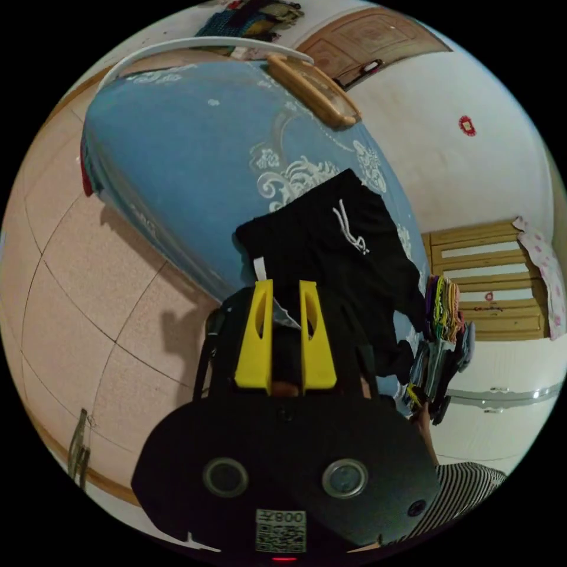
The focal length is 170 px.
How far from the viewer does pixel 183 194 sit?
169mm

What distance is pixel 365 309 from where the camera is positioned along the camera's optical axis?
0.358m

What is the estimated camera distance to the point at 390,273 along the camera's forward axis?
17.96 inches

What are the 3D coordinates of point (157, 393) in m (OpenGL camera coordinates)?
(-0.562, -0.458, -0.507)

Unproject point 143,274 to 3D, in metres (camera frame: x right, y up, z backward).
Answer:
(-0.563, 0.056, -0.509)

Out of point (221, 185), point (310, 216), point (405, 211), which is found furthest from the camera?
point (405, 211)

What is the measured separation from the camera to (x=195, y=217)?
0.599 ft

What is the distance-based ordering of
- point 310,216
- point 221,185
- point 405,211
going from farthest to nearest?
point 405,211, point 310,216, point 221,185

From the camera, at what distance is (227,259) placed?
0.215 m

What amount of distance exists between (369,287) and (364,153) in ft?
1.786

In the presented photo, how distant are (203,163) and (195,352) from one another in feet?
2.288

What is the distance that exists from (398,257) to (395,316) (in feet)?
0.699

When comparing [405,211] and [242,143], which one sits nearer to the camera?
[242,143]

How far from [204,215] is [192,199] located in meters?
0.028

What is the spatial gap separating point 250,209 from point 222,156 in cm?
9.8

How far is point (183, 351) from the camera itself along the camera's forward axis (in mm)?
598

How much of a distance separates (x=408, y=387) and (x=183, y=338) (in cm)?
112.5

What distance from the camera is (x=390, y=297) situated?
430mm

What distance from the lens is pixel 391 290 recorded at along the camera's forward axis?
17.74 inches

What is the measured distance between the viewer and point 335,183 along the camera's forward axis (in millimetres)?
304

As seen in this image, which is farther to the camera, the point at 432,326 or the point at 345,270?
the point at 432,326

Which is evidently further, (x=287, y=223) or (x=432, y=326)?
(x=432, y=326)

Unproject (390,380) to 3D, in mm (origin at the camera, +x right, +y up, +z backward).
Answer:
(401, -352, -503)
